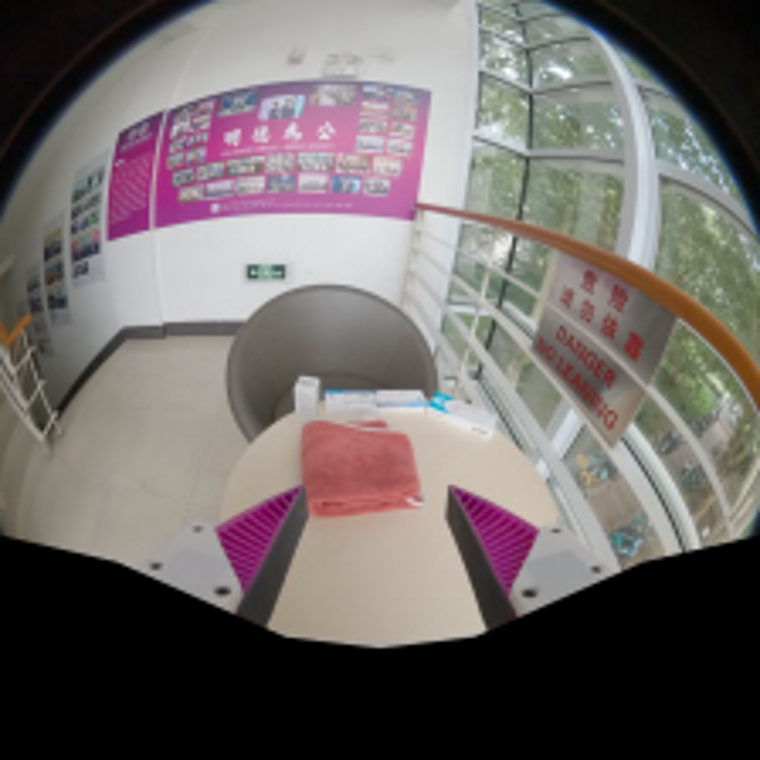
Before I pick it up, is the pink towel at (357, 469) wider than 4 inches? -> yes
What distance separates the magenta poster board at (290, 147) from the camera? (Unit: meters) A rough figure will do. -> 1.58 meters
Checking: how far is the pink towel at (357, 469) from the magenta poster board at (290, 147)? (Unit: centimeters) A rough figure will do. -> 224 centimeters
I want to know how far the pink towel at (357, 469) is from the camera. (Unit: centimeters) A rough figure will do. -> 45 centimeters
